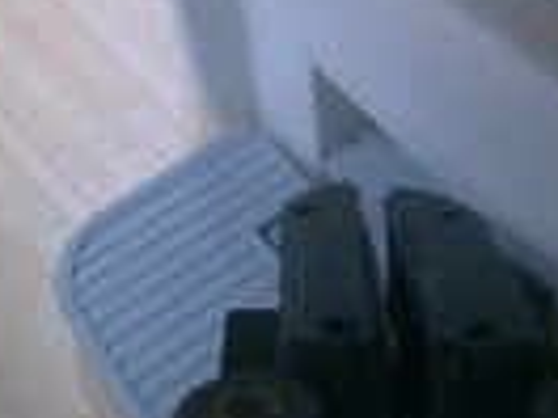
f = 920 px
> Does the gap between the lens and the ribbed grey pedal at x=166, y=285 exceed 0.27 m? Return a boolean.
False
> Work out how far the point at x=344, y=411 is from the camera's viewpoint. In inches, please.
Approx. 3.0 in.
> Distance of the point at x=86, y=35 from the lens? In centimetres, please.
Approx. 16.7 cm.
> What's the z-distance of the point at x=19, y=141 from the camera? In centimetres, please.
Approx. 15.3 cm.
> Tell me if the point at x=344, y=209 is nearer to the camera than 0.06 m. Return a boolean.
False
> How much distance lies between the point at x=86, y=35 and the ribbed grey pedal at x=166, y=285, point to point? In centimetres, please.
Approx. 7.0 cm.
